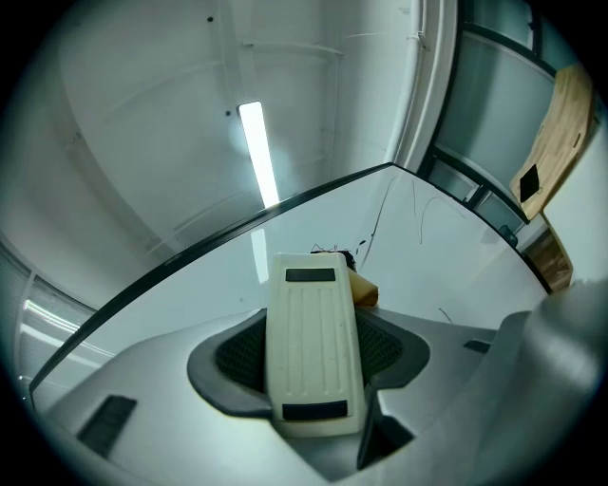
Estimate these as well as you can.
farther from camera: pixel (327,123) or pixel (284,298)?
pixel (327,123)
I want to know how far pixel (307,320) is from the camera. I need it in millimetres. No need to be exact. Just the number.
74
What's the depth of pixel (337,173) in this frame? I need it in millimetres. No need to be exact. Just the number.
2166
